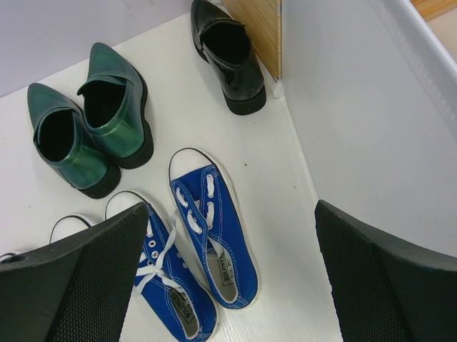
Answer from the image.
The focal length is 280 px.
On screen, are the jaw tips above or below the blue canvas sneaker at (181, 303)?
Above
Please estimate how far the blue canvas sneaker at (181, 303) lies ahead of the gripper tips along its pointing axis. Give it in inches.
Approx. 0.5 inches
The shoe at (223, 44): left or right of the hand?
Left
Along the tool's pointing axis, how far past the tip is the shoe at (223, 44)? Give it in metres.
Approx. 0.392 metres
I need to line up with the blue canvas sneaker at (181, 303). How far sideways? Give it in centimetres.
Left 6.1 centimetres
